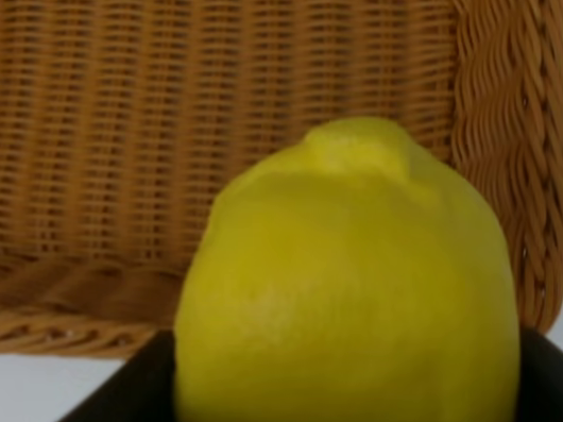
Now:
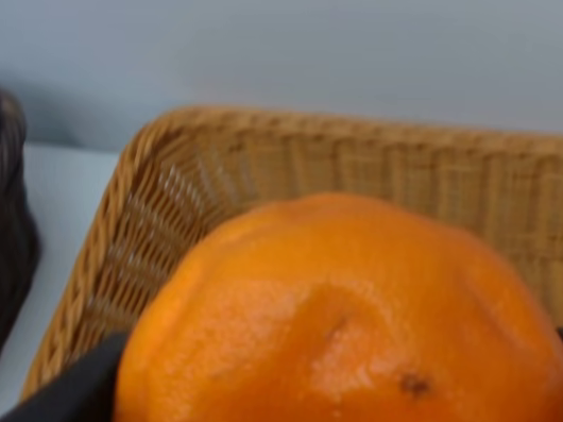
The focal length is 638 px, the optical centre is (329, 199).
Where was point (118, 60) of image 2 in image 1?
out of view
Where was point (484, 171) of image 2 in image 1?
out of view
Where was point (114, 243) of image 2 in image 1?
out of view
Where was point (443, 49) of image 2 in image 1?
out of view
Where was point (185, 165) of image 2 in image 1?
out of view
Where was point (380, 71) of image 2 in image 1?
out of view
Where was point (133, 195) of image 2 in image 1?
out of view
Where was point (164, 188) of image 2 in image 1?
out of view
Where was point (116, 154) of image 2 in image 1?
out of view
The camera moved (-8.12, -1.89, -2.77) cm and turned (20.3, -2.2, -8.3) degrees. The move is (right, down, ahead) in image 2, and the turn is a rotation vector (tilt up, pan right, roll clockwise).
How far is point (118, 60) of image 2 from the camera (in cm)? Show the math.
Match in image 1: out of view, so can't triangulate
Depth by eye ≈ 33.7 cm
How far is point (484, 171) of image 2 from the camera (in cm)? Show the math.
Match in image 1: out of view, so can't triangulate
Depth by eye ≈ 30.7 cm
